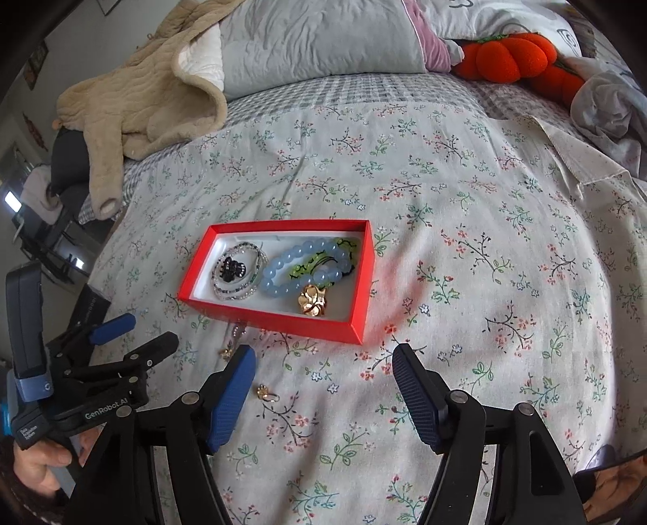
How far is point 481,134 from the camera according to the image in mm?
289

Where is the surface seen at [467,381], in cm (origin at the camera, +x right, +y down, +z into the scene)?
(11.8, 8.1, 17.1)

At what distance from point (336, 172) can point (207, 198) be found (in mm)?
238

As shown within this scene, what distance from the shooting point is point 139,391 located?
110 mm

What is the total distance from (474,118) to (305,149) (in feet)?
1.01

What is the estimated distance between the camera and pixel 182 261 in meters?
0.33

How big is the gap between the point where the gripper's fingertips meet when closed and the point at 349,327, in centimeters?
4.5

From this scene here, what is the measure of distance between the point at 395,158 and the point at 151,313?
421 millimetres

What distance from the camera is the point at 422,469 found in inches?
5.79

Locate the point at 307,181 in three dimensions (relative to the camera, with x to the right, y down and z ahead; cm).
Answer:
(-2.5, -14.8, 33.6)

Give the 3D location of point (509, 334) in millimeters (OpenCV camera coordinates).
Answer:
(164, 45, 174)

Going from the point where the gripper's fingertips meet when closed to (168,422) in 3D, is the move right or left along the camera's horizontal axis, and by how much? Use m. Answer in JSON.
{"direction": "left", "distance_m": 0.051}

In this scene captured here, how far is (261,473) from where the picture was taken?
168mm

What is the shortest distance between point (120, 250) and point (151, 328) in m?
0.27

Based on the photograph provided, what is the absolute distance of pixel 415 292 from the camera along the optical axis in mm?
220

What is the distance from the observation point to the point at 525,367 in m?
0.16

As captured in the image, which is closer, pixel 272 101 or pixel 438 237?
pixel 438 237

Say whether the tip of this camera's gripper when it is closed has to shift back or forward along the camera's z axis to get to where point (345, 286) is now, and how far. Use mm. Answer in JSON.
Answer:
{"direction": "forward", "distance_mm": 67}

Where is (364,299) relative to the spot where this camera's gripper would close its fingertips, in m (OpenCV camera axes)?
(0.032, -0.024, 0.076)

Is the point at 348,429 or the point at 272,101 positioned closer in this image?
the point at 348,429

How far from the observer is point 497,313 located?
0.19 meters

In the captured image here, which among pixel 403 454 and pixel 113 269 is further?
pixel 113 269

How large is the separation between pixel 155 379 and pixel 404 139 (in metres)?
0.49

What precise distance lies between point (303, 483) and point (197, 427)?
15.0 cm

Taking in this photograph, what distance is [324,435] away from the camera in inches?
7.08

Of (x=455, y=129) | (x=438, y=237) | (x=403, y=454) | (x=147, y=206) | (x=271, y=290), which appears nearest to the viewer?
(x=403, y=454)

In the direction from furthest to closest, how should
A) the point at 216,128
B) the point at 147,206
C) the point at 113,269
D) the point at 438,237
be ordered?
the point at 147,206, the point at 216,128, the point at 113,269, the point at 438,237
